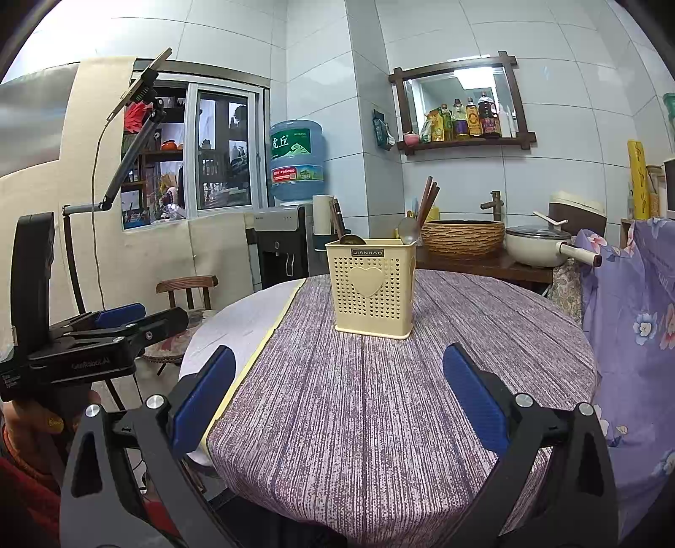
Please tell me the depth of pixel (387,154) as seen from the camera. Give it in cm. Tell me briefly.
Answer:
That's 125.6 cm.
Need depth of pixel (413,175) from the camera. Give it in cm. Tell me briefly.
Answer:
About 135.5 cm from the camera.
I need to know which of the holder @ (371,288) and pixel (210,144) is farther from the camera. Tell me briefly.
Answer:
Pixel (210,144) sits farther back.
What's the distance to pixel (380,139) from the camera position? Give it in cm. Tell me briefly.
Answer:
Pixel (380,139) sits about 112.7 cm away.
Depth reading at pixel (414,69)? Give it in cm. Tell me briefly.
Answer:
Approximately 110.7 cm.
Please report the distance between the lens and pixel (137,327). Give it in cm. Tell me briefly.
Answer:
Its depth is about 11.9 cm.
In three-dimensional space, how far apart are the holder @ (371,288) and pixel (387,154)? Give it in cm. Tell me briefly.
Answer:
Close to 109.2 cm.
Find the distance between pixel (446,185) and the camera. Give it in cm. Tell me briefly.
Answer:
124.7 cm, roughly.
